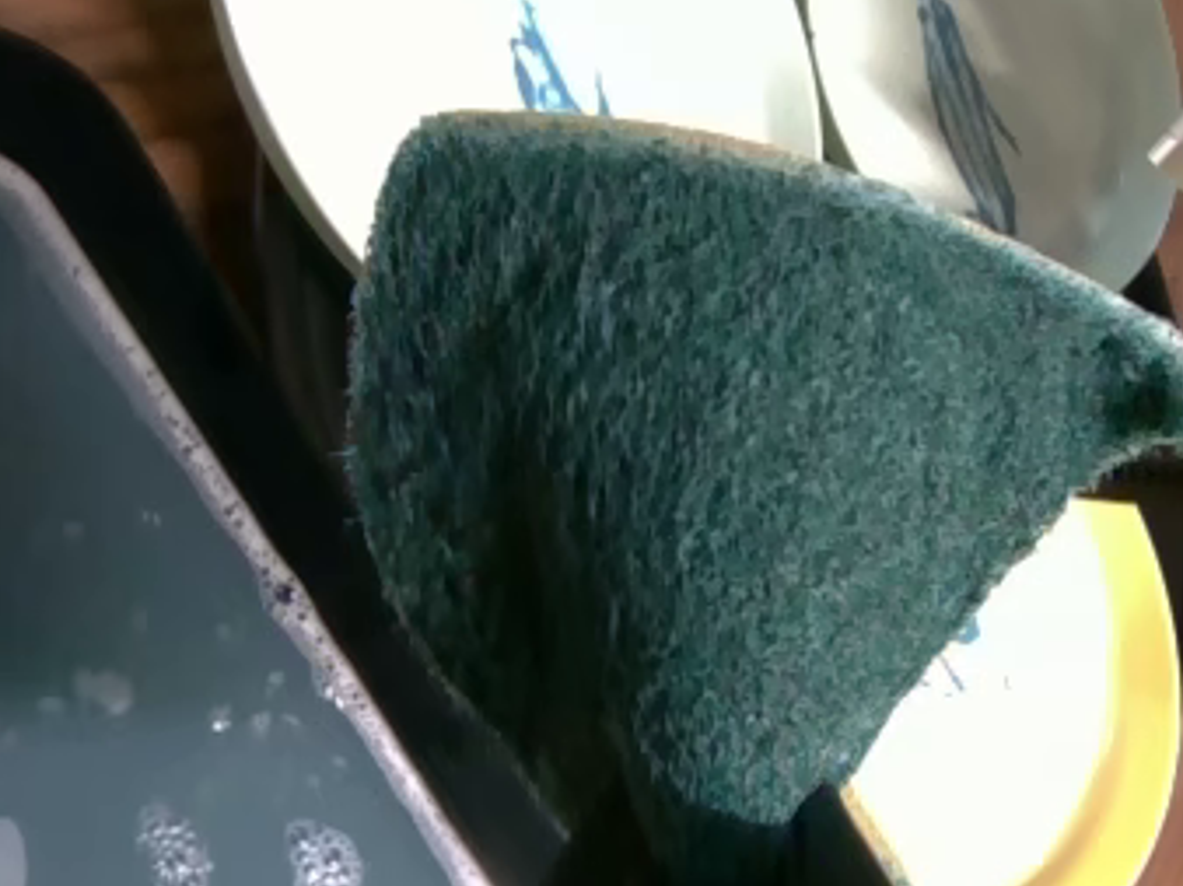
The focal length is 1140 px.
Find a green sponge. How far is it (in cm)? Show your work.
Pixel: (743, 467)
Endpoints: (419, 128), (940, 646)
Apparent span = √((940 - 419)² + (646 - 128)²) = 735 px
Real span ≈ 5.5 cm
Depth = focal length × real span / apparent span = 1140 × 5.5 / 735 = 8.5 cm
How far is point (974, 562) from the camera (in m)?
0.084
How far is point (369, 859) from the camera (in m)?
0.225
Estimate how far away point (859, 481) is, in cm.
8.1
